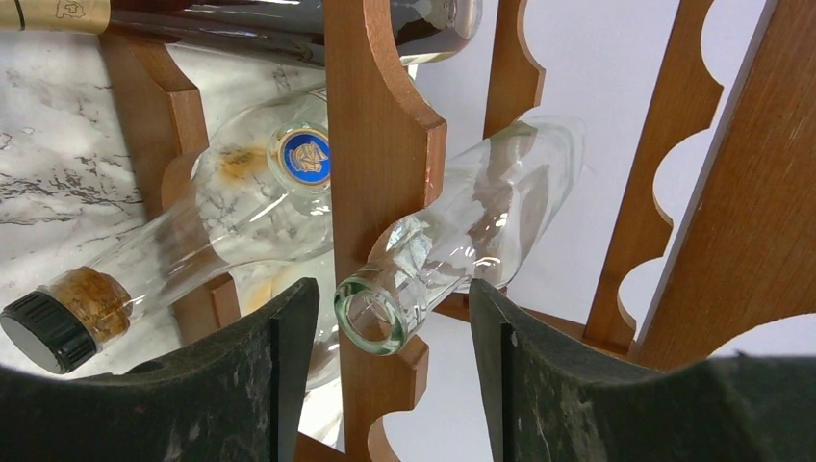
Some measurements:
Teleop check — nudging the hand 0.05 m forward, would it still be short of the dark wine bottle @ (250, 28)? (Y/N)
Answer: Y
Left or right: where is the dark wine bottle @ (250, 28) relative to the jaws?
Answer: Left
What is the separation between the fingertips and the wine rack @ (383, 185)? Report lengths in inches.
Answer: About 1.5 in
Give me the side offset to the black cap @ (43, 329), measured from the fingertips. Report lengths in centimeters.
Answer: Left: 10.7 cm
